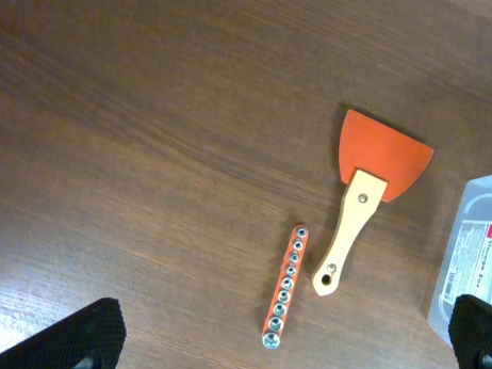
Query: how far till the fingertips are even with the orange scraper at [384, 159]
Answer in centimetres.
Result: That'd be 26.0 centimetres.
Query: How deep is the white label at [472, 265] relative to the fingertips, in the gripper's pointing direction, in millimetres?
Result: Something like 173 millimetres.
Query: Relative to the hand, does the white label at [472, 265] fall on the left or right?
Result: Right, as far as I can tell.
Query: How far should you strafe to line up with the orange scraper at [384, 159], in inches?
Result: Roughly 3.8 inches right.
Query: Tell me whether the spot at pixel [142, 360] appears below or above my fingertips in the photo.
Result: The spot at pixel [142, 360] appears below the fingertips in the photo.
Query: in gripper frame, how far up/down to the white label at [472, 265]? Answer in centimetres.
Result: It's 11.8 centimetres down.
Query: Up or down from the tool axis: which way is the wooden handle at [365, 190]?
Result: It's down.
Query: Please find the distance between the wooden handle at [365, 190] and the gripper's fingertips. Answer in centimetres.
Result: The gap is 26.5 centimetres.
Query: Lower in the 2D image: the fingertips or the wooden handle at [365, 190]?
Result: The fingertips are lower in the 2D image.
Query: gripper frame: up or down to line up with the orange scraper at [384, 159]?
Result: The gripper should go down.
